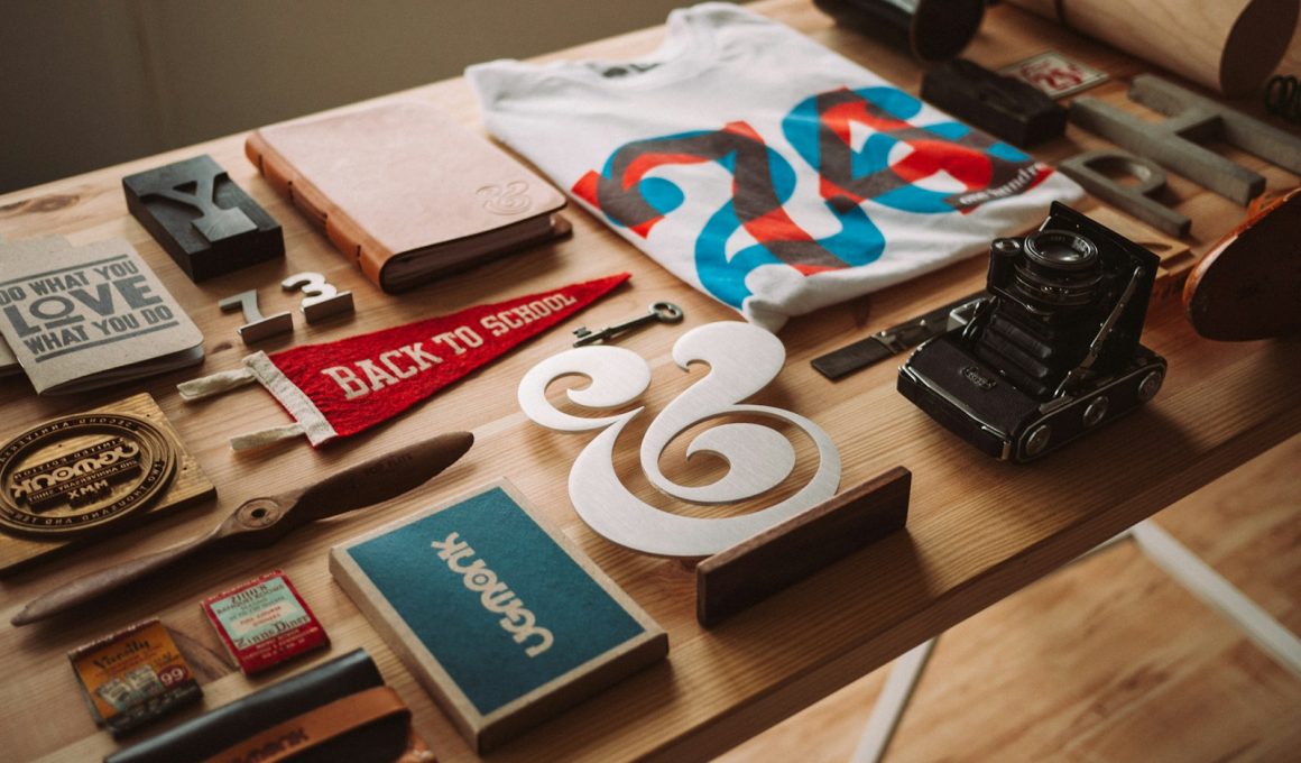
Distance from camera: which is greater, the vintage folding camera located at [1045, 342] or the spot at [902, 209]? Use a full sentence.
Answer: Of the vintage folding camera located at [1045, 342] and the spot at [902, 209], the one farther from the camera is the spot at [902, 209].
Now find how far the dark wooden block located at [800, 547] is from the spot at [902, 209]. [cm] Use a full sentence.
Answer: The segment joining the spot at [902, 209] and the dark wooden block located at [800, 547] has a length of 33.3 cm.
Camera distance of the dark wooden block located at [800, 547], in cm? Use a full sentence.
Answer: The distance between the lens and the dark wooden block located at [800, 547] is 91.2 cm.
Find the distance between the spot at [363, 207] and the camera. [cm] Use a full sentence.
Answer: The z-distance from the camera to the spot at [363, 207] is 114.2 cm.
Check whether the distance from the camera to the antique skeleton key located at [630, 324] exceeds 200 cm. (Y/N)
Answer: N
